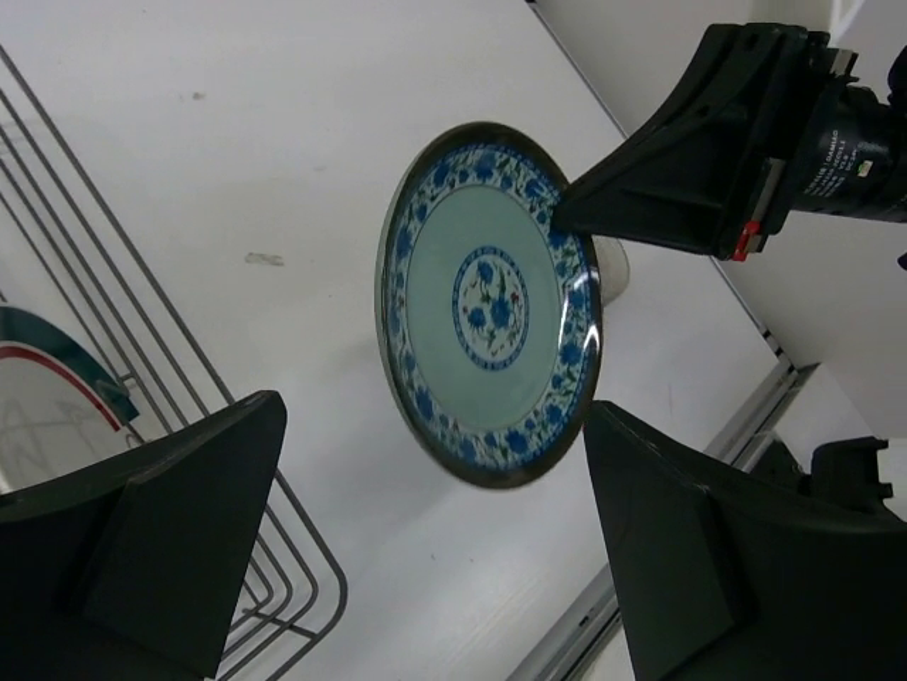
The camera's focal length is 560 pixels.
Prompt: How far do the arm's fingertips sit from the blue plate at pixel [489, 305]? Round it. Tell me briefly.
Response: The fingertips are 4 inches from the blue plate at pixel [489, 305].

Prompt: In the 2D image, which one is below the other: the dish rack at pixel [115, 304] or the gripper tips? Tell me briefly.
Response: The gripper tips appear below the dish rack at pixel [115, 304] in the 2D image.

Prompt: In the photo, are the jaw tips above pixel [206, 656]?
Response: Yes.

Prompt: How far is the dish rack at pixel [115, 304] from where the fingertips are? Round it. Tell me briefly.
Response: I estimate 14 inches.

